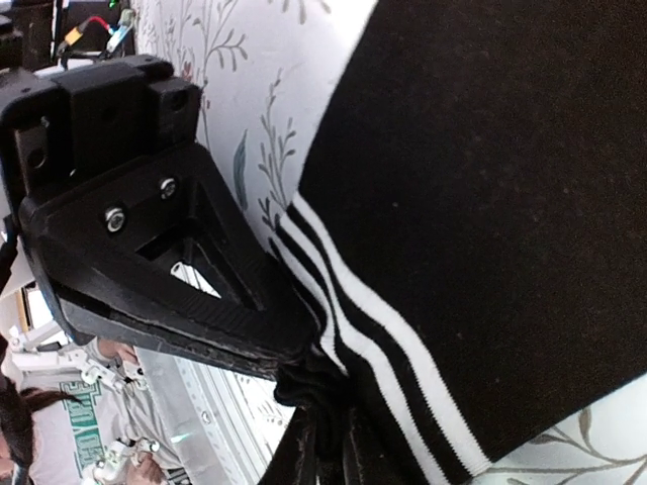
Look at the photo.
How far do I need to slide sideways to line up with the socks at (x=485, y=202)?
1.0 in right

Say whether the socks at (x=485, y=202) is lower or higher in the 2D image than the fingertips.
higher

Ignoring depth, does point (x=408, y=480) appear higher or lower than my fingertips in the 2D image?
lower

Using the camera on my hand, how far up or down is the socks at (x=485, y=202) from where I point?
2.7 in up

